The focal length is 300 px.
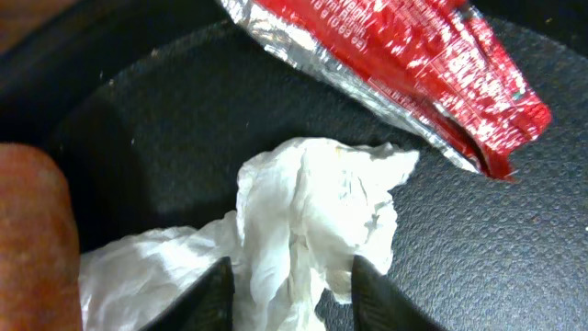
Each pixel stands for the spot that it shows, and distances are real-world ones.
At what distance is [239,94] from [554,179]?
0.431 feet

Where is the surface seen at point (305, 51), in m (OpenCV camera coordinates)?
(0.003, -0.037, 0.096)

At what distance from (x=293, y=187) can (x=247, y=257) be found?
0.027 metres

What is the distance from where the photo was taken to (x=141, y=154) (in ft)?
0.383

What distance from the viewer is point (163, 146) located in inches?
4.60

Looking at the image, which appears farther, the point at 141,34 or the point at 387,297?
the point at 141,34

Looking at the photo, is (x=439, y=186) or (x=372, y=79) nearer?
(x=372, y=79)

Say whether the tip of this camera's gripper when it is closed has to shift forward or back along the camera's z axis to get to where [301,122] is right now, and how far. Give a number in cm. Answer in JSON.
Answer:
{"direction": "forward", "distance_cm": 2.3}

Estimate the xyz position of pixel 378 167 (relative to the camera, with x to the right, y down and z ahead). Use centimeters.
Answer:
(2.9, 0.0, 10.3)

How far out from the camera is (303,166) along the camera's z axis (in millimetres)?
98

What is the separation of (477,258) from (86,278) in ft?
0.477

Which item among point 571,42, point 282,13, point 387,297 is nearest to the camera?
point 387,297

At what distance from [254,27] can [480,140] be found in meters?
0.084

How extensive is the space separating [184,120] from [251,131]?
0.026 metres

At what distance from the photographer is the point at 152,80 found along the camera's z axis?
11.4 centimetres

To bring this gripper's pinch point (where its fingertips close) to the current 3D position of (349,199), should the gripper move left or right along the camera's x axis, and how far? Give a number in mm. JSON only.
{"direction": "right", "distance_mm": 19}

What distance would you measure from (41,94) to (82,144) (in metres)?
0.022

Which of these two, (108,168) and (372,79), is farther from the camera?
(108,168)

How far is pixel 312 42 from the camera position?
92mm

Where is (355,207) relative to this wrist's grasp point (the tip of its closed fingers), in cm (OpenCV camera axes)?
(2.1, -2.0, 0.3)

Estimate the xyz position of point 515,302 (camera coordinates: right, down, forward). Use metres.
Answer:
(0.091, 0.056, 0.121)

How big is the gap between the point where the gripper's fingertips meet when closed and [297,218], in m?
0.017

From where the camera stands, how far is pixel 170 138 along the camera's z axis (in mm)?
117

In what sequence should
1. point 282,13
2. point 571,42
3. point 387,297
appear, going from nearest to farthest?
1. point 387,297
2. point 282,13
3. point 571,42

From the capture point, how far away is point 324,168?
3.88 inches

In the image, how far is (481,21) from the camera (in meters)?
0.094

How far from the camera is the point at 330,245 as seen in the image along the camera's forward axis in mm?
92
